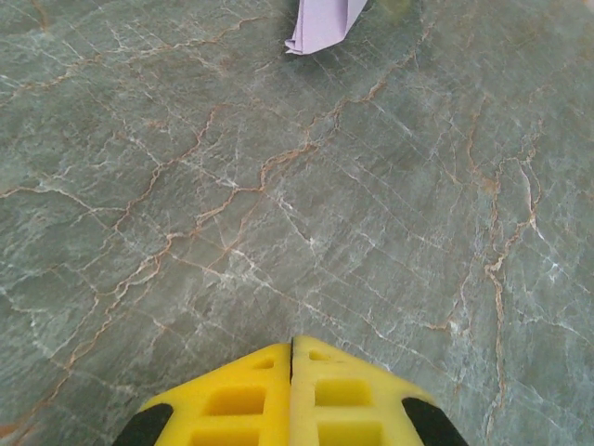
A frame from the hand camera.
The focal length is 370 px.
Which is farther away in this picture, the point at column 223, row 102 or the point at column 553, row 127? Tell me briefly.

The point at column 553, row 127, it's more distant.

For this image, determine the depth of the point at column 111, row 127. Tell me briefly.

10.5cm from the camera.

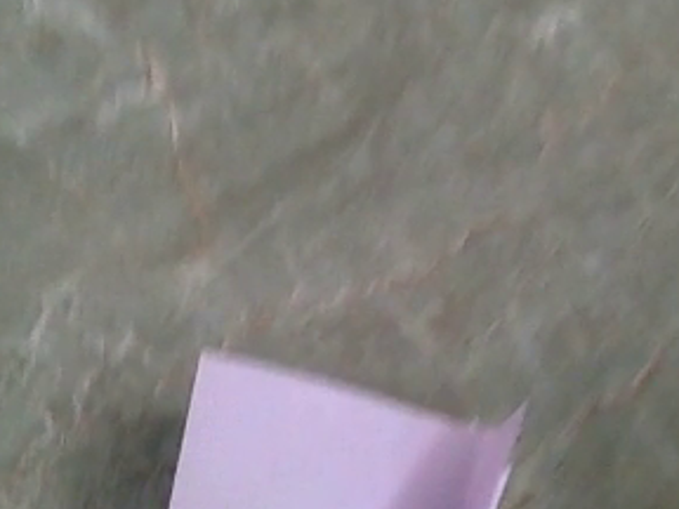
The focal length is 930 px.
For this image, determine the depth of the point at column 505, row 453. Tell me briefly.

20.2cm from the camera.

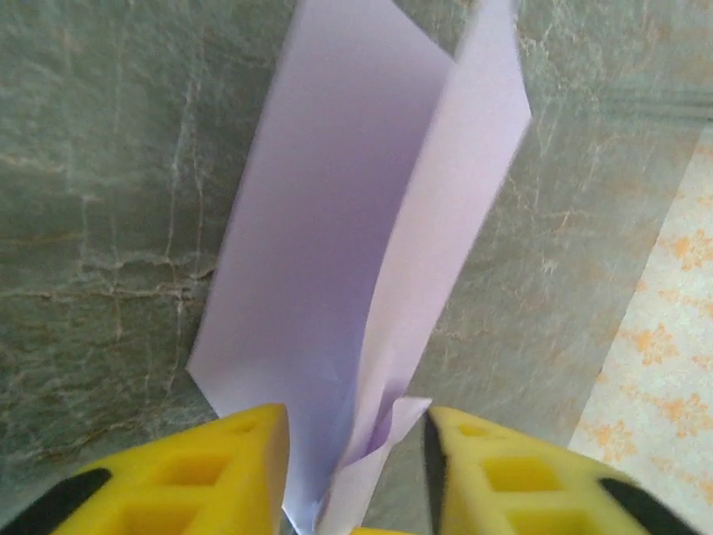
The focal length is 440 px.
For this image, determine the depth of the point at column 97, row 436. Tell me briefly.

8.7cm from the camera.

